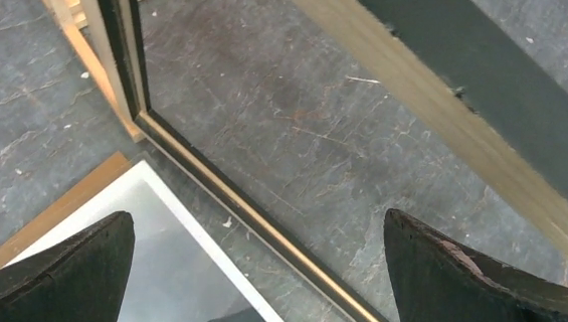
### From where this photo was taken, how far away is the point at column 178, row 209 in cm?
About 40.6 cm.

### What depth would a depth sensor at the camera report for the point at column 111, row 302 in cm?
About 12.2 cm.

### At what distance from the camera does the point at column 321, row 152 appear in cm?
About 45.9 cm.

